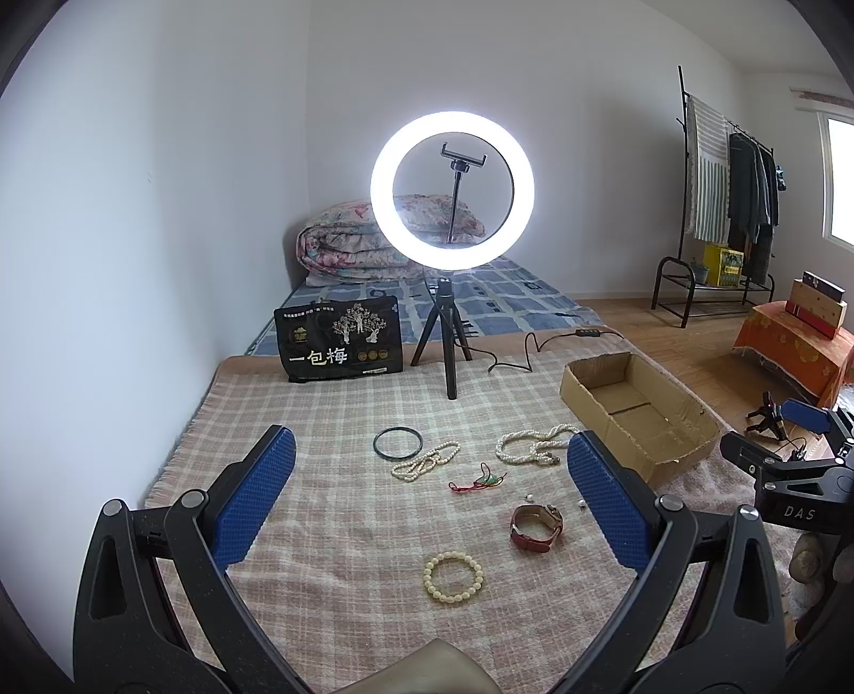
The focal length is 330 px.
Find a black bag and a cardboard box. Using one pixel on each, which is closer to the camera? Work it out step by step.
Black bag: at (327, 340), depth ≈ 58.9 cm
Cardboard box: at (656, 427), depth ≈ 42.8 cm
Depths: 42.8 < 58.9
Closer to the camera: cardboard box
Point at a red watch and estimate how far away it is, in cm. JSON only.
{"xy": [550, 517], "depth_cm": 31.0}
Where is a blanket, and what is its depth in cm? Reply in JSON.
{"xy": [342, 244], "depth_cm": 118.5}
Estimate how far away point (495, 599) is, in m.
0.24
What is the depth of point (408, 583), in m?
0.26
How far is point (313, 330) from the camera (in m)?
0.58
